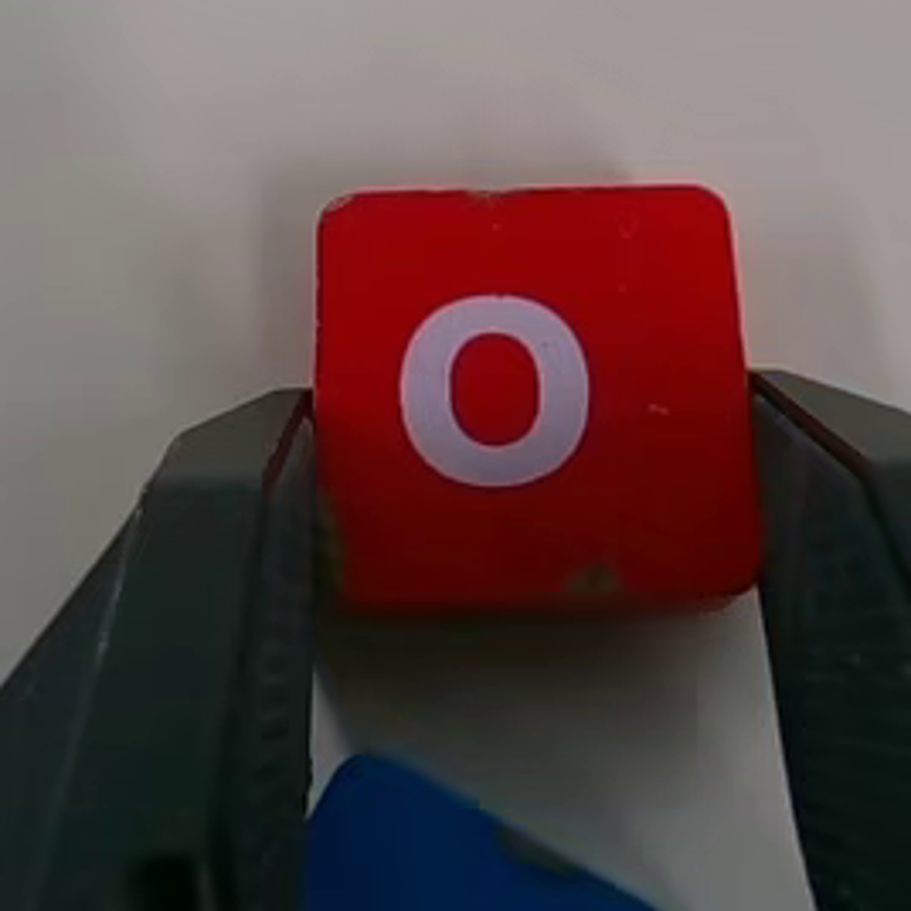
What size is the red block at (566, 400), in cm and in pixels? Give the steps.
Physical size ≈ 3.0 cm
Opposite edges: (316, 408), (744, 395)
Size in the image = √((744 − 316)² + (408 − 395)²) = 428 px
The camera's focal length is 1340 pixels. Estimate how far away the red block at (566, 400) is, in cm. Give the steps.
Depth = focal length × physical size / size in the image = 1340 × 3.0 / 428 = 9.4 cm
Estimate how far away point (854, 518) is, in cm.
7.5
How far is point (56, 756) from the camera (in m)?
0.06
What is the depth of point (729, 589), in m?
0.09
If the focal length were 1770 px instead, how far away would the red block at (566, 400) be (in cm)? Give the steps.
Depth = focal length × physical size / size in the image = 1770 × 3.0 / 428 = 12.4 cm
